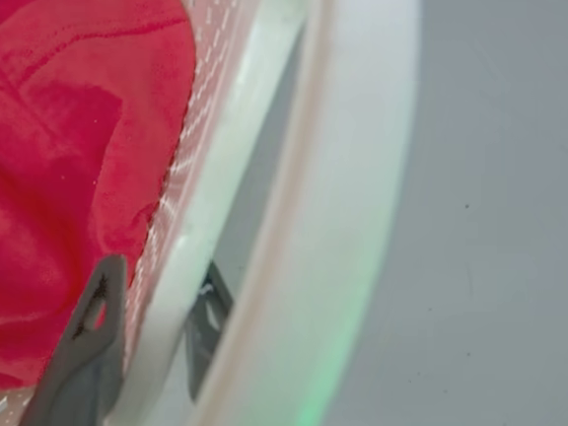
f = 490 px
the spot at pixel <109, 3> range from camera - 7.5 inches
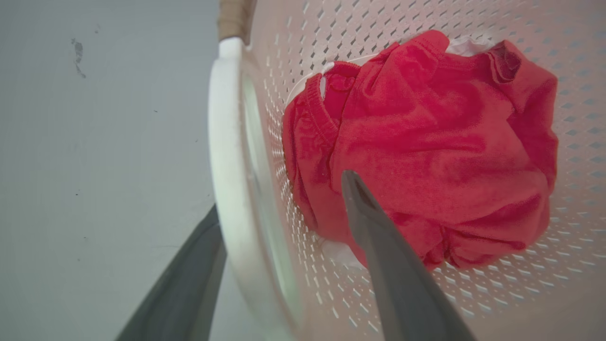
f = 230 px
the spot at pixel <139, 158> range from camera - 11.5 inches
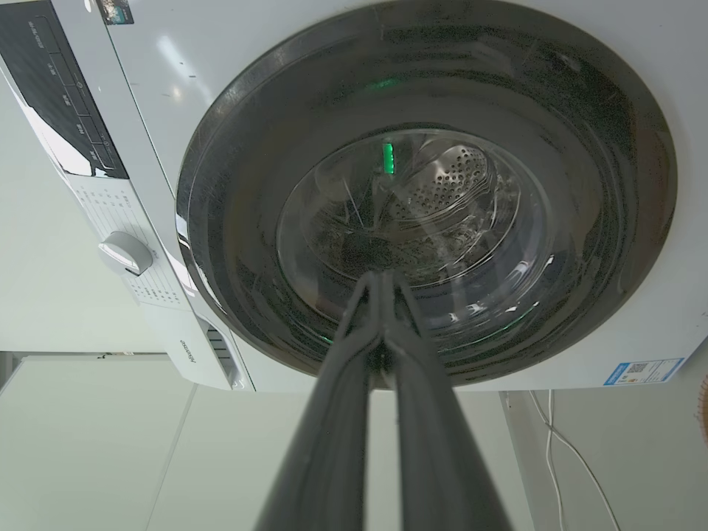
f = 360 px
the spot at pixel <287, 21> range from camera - 11.0 inches
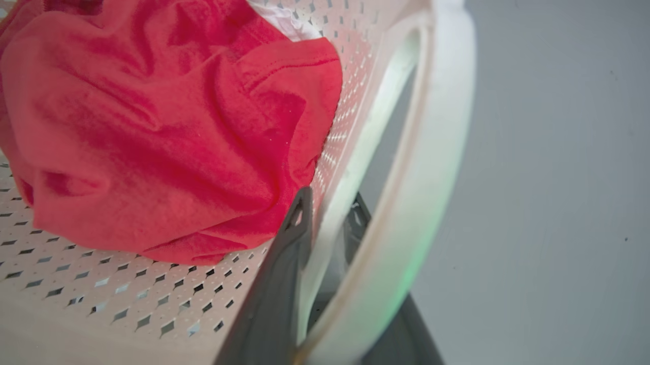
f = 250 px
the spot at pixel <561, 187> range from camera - 11.9 inches
